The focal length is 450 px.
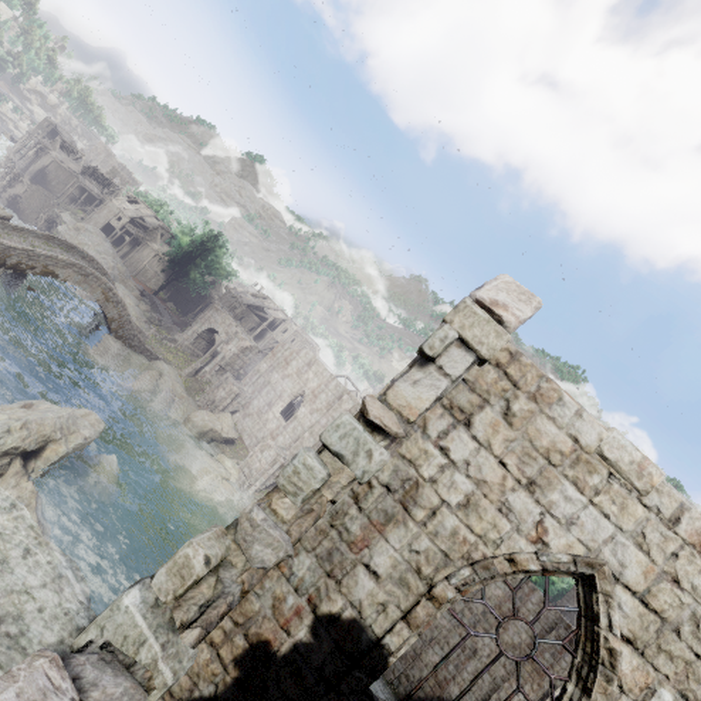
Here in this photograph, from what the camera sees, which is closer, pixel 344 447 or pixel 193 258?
pixel 344 447

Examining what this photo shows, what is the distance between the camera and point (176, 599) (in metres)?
2.87

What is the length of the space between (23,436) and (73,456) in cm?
615

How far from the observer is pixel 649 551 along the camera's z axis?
552cm

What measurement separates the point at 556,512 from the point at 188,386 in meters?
40.2

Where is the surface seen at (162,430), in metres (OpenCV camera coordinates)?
(-13.83, 5.82, 32.67)

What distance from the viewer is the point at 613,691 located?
17.3 feet

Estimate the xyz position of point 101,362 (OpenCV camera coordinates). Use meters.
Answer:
(-19.59, 0.92, 34.39)

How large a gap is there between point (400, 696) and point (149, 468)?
19.1 m

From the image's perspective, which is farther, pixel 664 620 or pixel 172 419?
pixel 172 419

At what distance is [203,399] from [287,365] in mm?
8135

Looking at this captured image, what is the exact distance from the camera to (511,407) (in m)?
5.90

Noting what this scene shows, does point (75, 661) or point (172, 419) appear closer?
point (75, 661)

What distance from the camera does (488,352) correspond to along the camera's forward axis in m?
4.45

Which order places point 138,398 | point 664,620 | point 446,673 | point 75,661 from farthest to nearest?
point 138,398
point 446,673
point 664,620
point 75,661

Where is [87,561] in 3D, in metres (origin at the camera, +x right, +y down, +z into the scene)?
(-10.50, 8.34, 17.84)

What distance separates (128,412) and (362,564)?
30.2 m

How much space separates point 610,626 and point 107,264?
189 feet

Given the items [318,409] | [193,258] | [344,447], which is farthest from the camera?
[193,258]

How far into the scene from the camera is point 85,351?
33.9 meters

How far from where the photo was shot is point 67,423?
57.7ft

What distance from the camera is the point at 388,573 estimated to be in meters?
5.70

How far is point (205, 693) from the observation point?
5644 millimetres
